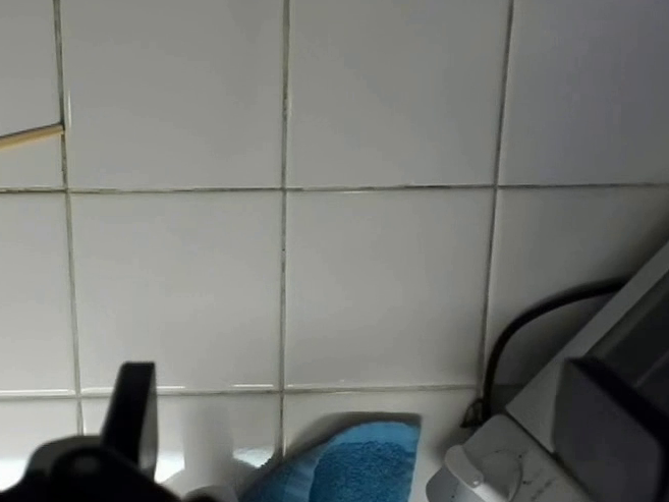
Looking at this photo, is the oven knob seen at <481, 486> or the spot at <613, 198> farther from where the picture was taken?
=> The spot at <613, 198>.
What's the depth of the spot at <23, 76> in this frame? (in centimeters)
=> 35.4 cm.
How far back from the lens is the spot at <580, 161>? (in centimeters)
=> 42.1 cm.
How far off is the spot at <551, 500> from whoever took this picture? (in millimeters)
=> 343 mm.
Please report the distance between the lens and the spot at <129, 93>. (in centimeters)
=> 36.6 cm.
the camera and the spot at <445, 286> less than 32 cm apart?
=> Nope.
